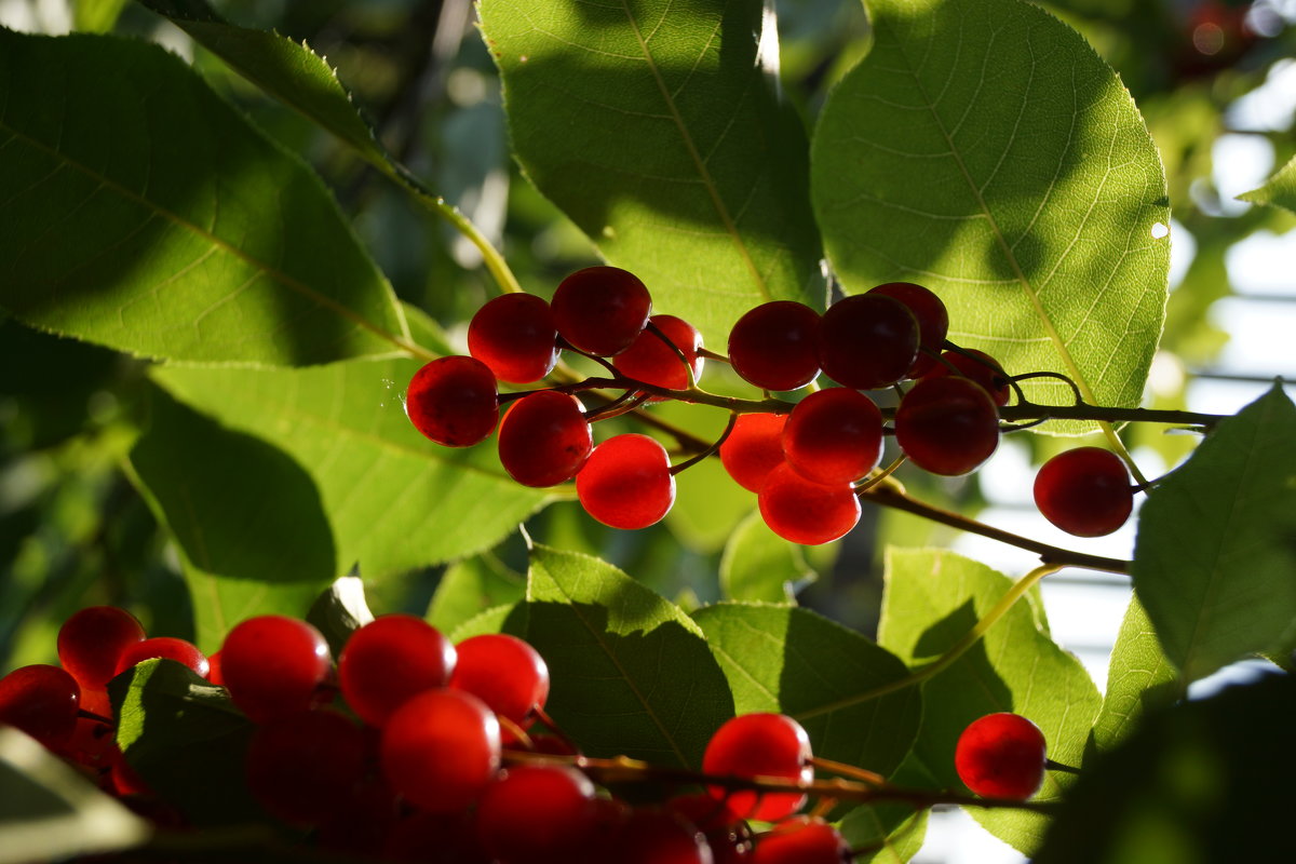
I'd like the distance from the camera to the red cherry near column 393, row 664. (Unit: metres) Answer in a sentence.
Measured from the camera, the red cherry near column 393, row 664 is 0.114 m away.

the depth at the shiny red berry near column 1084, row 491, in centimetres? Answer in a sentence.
The range from the camera to the shiny red berry near column 1084, row 491 is 13.8 cm.

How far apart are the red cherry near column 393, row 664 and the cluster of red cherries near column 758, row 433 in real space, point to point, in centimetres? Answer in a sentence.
The straight-line distance between the red cherry near column 393, row 664 and the cluster of red cherries near column 758, row 433 is 4.5 cm.

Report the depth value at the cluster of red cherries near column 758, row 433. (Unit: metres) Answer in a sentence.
The camera sees the cluster of red cherries near column 758, row 433 at a depth of 0.146 m.

